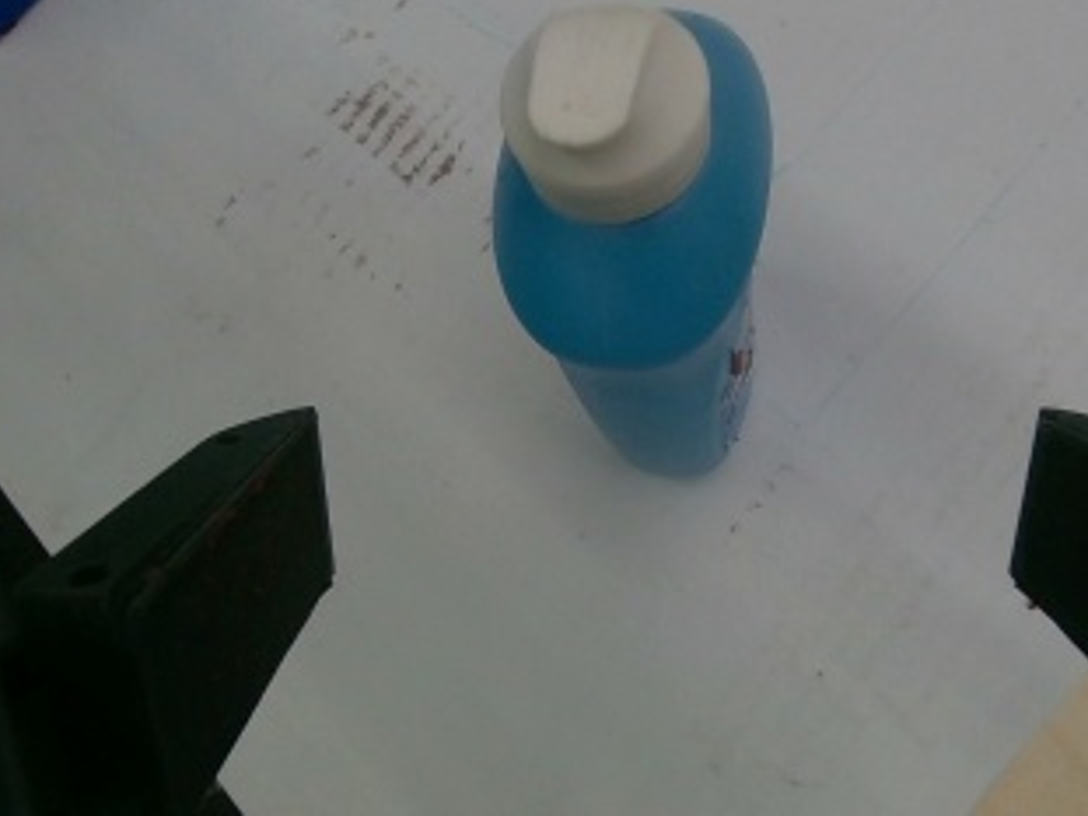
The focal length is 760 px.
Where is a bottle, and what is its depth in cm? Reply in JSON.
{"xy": [638, 159], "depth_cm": 11.0}
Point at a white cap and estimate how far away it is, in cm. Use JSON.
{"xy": [606, 89], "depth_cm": 10.6}
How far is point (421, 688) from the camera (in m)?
0.29
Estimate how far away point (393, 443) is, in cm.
31.1
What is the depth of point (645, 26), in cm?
10.9
